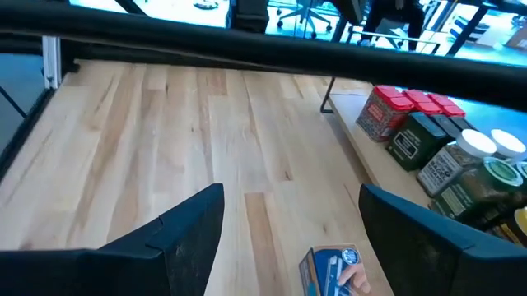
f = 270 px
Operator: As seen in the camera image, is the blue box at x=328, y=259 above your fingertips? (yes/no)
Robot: No.
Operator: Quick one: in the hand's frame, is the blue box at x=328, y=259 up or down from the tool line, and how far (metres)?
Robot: The gripper's vertical error to the blue box at x=328, y=259, expressed in its own frame, is 0.165 metres down.
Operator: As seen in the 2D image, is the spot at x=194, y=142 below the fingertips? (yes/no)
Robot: No.
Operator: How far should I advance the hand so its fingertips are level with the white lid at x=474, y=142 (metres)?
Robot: About 0.236 metres along the axis.
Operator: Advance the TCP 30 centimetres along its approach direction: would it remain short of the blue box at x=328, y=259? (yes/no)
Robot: No.
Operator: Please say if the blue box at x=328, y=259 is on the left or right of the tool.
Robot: The answer is right.
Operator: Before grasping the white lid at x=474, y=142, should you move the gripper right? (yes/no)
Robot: Yes.
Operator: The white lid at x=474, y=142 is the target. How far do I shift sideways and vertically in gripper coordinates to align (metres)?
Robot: The gripper should go 0.263 metres right and 0.059 metres down.
